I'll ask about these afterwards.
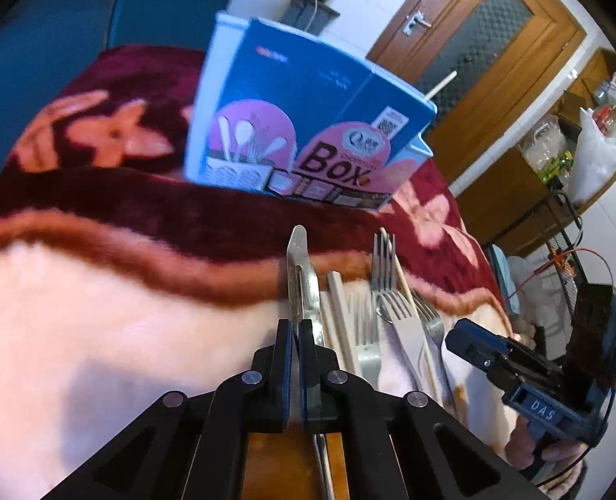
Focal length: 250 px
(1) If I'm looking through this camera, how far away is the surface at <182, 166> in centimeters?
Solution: 17.1 cm
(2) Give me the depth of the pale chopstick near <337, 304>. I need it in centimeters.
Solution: 15.1 cm
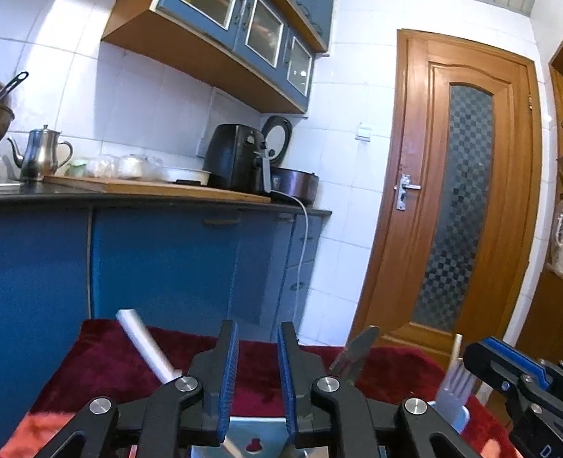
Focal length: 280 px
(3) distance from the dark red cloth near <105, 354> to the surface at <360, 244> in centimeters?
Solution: 133.1 cm
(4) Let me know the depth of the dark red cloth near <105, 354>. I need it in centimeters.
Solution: 28.3 cm
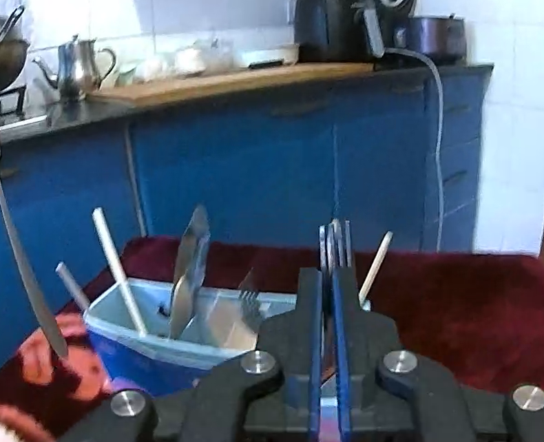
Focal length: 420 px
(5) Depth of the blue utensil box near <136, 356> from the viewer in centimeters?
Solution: 24.5 cm
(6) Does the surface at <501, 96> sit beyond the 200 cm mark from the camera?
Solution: no
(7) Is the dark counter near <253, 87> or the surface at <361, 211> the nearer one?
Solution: the dark counter near <253, 87>
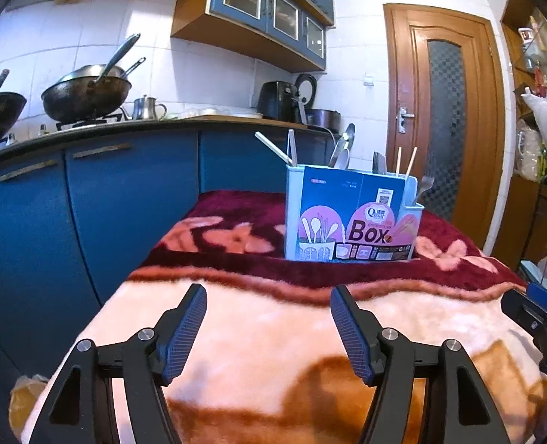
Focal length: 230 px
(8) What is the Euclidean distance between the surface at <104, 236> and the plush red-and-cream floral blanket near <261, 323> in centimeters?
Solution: 48.5 cm
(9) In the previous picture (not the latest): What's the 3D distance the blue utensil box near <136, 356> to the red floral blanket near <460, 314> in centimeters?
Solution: 31.7 cm
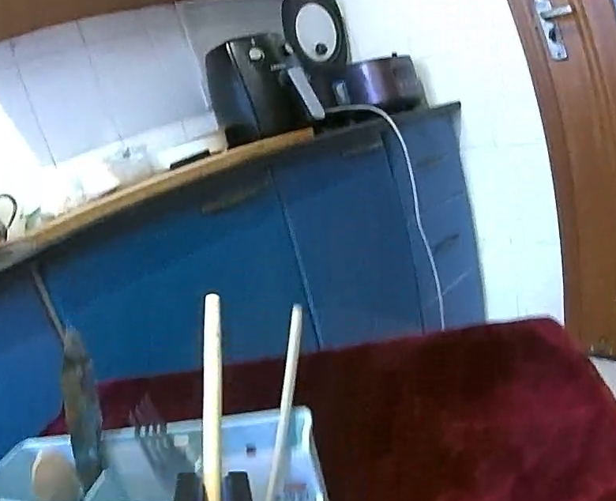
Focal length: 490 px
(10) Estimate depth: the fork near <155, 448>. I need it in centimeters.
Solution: 20.8 cm
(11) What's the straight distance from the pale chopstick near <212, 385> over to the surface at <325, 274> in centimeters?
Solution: 88.6 cm
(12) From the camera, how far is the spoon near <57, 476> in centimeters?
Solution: 18.7 cm
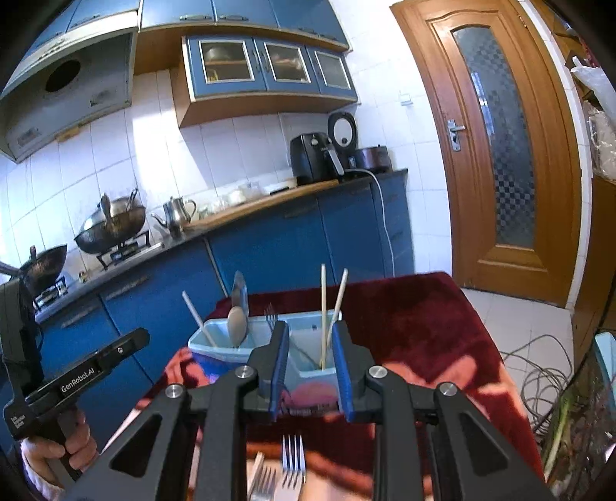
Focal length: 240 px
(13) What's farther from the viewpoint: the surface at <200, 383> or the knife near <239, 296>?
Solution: the surface at <200, 383>
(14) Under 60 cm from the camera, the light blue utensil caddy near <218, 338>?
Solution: yes
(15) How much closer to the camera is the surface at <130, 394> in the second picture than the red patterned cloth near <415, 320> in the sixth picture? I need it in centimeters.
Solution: 12.8 cm
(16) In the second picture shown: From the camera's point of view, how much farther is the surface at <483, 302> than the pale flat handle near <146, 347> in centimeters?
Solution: 100.7 cm
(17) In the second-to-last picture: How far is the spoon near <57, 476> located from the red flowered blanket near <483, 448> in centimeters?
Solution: 27.4 cm
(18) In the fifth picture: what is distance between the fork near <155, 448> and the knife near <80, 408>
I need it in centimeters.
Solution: 5.2 cm
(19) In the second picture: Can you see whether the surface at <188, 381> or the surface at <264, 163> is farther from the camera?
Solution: the surface at <264, 163>
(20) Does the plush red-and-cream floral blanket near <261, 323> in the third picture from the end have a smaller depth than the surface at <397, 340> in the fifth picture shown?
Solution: yes
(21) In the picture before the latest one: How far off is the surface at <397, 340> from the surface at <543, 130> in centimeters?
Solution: 105.2 cm
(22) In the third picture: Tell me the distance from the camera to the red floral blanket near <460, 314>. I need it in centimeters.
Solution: 40.0 cm
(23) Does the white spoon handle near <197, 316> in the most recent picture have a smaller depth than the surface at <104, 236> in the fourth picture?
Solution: yes
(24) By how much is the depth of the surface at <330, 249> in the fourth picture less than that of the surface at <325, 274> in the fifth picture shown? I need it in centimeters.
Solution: 74.5 cm
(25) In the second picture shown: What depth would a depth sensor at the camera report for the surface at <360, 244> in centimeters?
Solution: 145.2 cm
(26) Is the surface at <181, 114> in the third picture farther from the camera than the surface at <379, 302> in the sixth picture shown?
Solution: yes
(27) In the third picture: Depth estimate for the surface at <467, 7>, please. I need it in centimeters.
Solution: 126.6 cm
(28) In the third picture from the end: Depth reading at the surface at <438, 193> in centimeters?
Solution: 124.2 cm
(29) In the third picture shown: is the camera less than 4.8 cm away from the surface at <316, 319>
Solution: no
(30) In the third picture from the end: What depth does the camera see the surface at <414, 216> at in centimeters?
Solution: 26.3 cm
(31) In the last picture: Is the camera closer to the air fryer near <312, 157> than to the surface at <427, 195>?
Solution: yes
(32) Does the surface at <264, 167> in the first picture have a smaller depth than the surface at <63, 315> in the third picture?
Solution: yes
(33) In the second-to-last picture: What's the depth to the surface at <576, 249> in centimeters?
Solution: 126.1 cm
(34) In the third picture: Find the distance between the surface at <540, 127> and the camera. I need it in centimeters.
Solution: 120.7 cm
